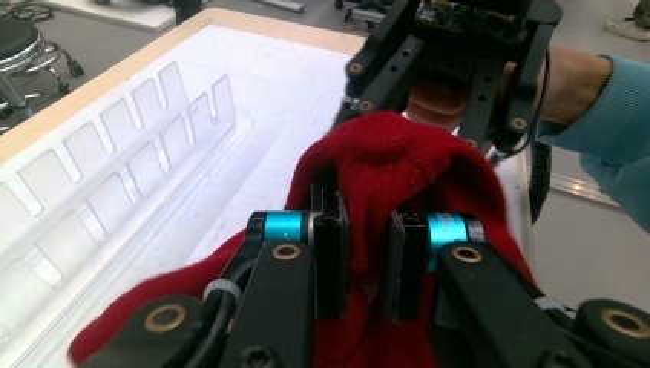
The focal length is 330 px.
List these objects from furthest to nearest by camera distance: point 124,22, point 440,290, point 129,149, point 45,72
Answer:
point 124,22
point 45,72
point 129,149
point 440,290

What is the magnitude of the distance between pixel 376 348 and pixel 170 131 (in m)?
0.252

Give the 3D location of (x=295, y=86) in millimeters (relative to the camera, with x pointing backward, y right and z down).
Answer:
(-452, -39, -131)

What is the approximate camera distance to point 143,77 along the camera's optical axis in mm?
445

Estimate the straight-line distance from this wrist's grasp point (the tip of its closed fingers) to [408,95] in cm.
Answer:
8.5

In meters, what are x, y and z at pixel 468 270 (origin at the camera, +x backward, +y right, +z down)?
(-0.065, 0.029, 0.017)

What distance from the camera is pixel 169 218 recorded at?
0.974 feet

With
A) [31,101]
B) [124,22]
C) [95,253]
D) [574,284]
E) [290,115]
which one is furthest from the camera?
[124,22]

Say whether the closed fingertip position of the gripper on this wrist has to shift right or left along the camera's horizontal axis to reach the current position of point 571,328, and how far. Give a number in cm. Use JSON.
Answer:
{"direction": "right", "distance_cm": 3.3}

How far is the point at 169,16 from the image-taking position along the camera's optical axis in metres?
1.914

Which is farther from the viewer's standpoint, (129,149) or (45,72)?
(45,72)

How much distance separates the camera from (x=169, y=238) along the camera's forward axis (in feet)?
0.931

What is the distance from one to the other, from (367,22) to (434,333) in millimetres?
2331

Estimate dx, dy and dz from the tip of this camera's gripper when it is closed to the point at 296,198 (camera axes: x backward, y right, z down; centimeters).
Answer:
(-0.1, -2.0, -0.1)

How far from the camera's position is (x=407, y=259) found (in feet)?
0.269

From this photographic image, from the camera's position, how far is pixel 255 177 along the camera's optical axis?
33.6 centimetres

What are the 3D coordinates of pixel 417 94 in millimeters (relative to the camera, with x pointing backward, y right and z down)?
(-185, 53, -49)

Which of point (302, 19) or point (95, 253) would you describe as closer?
point (95, 253)

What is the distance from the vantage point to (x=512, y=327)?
5.0 cm

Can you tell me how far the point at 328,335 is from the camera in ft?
0.341

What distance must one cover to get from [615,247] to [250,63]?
1.436 meters

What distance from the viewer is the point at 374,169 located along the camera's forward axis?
0.092m

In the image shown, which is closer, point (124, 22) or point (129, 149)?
point (129, 149)

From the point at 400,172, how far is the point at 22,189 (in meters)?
0.290

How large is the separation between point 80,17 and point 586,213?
2.790 metres

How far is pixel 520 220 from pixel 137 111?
39.1 cm

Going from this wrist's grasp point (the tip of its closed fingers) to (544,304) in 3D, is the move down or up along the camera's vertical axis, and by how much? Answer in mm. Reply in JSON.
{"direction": "down", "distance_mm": 17}
